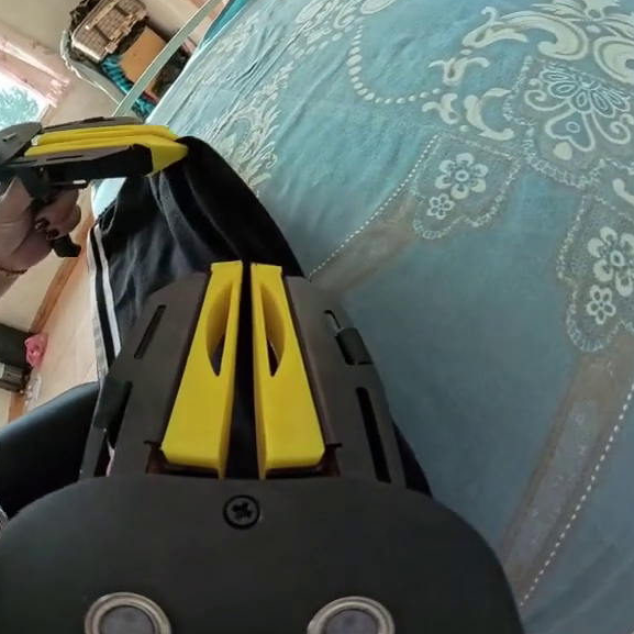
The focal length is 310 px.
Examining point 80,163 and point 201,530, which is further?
point 80,163

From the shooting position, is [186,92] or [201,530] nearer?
[201,530]

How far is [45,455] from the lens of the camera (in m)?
0.314

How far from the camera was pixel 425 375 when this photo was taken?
18.0cm

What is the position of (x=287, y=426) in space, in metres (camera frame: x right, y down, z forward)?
(-0.006, 0.025, 0.070)

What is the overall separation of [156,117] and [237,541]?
3.259 feet

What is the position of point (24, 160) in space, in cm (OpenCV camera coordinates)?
(-18.4, -9.7, 11.9)

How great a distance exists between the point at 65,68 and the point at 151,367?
129.69 inches

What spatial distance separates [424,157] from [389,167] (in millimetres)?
31

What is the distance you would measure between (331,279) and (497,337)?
0.405 ft

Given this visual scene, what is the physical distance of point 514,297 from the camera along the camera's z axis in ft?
0.541

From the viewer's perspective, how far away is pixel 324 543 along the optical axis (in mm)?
47

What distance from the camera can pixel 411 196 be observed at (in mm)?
219

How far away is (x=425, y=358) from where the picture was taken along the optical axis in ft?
0.602

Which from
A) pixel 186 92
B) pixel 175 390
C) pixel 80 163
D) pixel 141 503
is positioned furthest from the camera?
pixel 186 92

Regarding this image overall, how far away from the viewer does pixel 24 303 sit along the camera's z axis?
2.465 metres

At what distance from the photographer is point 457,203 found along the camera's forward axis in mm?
198

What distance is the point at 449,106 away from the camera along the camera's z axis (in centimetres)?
21.7

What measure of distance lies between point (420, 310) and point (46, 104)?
11.261ft

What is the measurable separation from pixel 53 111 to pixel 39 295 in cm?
206.4

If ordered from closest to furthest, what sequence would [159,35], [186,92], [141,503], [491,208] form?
[141,503]
[491,208]
[186,92]
[159,35]

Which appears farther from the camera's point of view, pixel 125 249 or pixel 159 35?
pixel 159 35

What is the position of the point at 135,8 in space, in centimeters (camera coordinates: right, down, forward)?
(-109.0, -208.6, 113.5)
